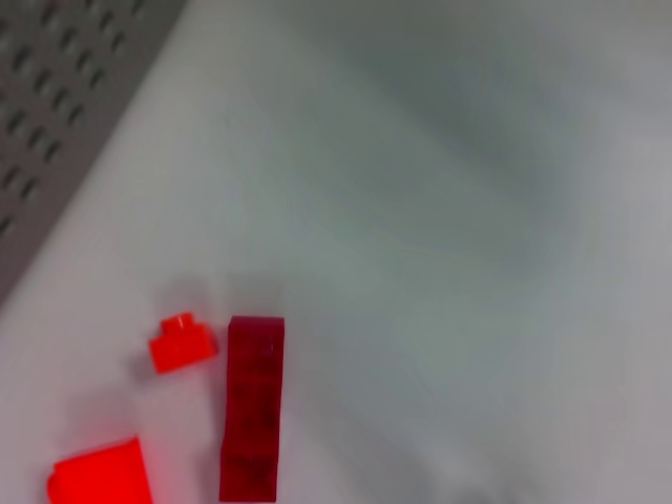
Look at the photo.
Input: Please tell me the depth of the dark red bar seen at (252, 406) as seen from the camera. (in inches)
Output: 7.0 inches.
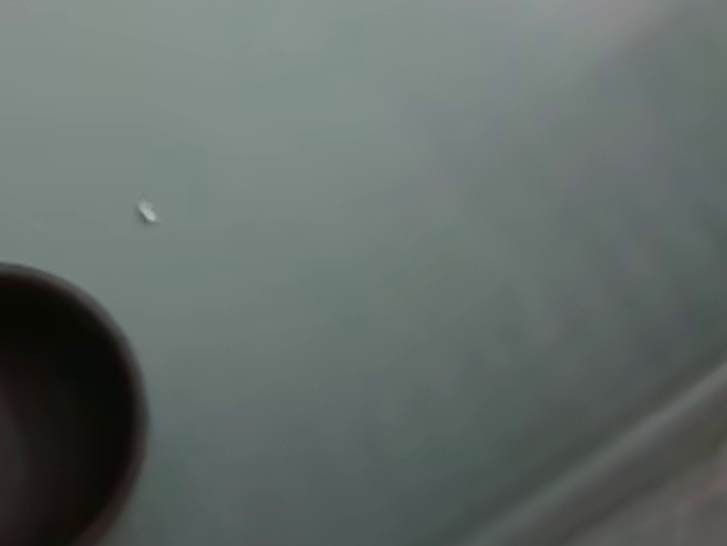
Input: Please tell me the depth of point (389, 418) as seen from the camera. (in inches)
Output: 9.7 inches.
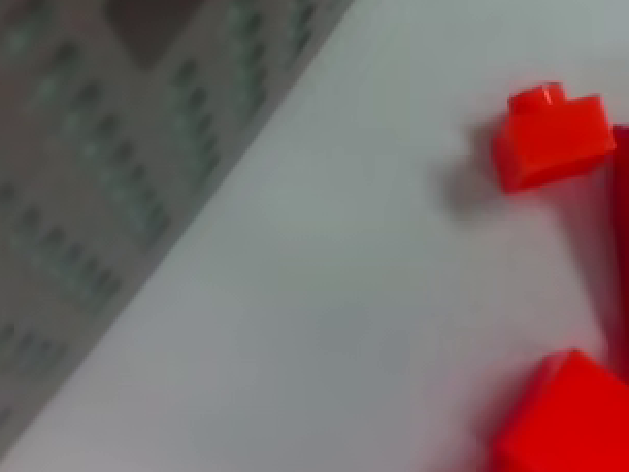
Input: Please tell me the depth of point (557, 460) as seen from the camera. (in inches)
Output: 7.1 inches.
